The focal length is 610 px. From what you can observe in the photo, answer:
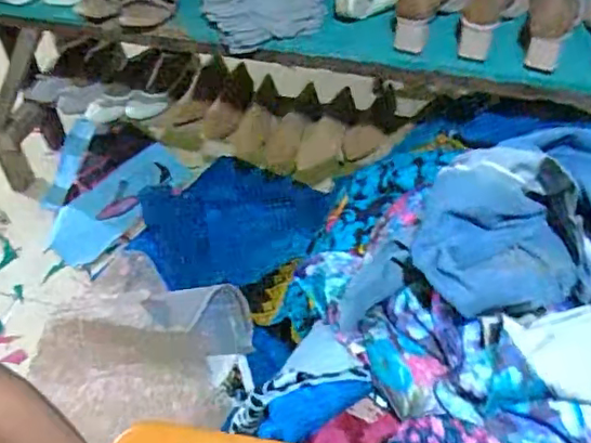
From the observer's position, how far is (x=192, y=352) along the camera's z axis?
4.218ft

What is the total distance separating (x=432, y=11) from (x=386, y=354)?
0.625m

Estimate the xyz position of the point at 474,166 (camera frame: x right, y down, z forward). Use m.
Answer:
(0.179, -0.055, 0.610)

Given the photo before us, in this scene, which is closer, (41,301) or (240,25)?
(240,25)

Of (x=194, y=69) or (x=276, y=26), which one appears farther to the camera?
(x=194, y=69)

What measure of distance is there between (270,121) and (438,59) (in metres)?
0.608

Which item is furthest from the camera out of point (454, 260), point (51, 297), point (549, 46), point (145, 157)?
point (145, 157)

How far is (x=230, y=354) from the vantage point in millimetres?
1289

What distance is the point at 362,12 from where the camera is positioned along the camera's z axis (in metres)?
0.988

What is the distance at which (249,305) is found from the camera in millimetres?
1327

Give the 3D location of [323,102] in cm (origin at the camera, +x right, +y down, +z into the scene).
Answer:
(6.4, -27.4, 139.7)

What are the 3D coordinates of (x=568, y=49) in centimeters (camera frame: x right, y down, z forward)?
(39.0, -24.5, 85.9)

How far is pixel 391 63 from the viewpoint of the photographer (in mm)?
976

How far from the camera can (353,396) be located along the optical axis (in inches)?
26.25

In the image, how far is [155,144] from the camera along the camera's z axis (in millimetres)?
1646

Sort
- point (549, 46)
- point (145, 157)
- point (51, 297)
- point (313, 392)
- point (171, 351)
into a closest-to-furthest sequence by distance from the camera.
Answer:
point (313, 392)
point (549, 46)
point (171, 351)
point (51, 297)
point (145, 157)

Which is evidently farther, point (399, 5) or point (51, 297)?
point (51, 297)

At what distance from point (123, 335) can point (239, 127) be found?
0.563 m

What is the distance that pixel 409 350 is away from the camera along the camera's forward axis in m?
0.654

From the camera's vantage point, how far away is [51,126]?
1.617 m

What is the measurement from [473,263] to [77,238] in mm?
1172

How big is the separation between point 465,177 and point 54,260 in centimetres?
116.1

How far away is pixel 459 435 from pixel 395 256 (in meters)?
0.232
